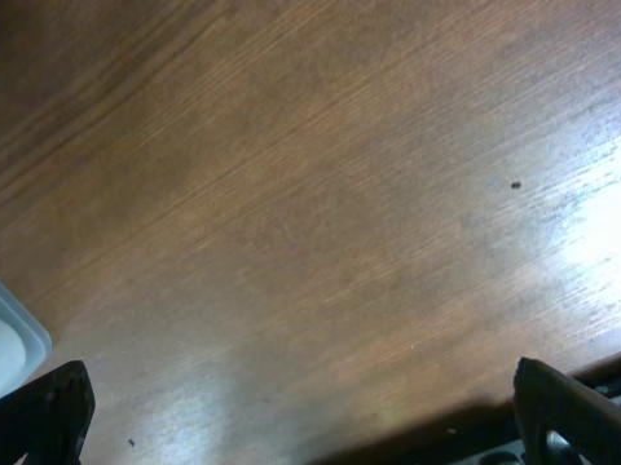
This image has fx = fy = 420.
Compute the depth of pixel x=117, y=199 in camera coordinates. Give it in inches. 11.0
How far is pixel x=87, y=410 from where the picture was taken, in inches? 3.7
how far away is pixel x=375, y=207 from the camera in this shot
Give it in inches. 10.3
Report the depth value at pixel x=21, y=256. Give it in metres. 0.302
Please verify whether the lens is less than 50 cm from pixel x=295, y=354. Yes.
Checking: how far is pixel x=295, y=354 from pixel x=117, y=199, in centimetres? 16.5
